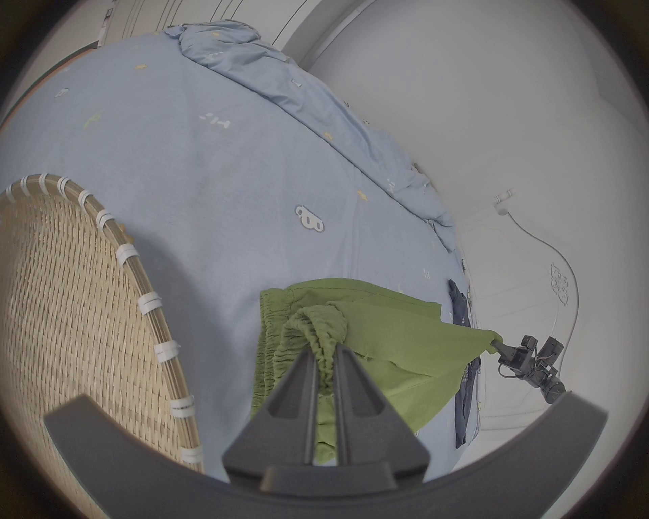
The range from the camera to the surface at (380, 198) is 18 inches.
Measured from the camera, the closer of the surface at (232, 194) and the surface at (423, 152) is the surface at (232, 194).
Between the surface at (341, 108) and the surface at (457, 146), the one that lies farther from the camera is the surface at (457, 146).
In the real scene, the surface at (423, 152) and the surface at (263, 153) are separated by 61 inches, point to point.
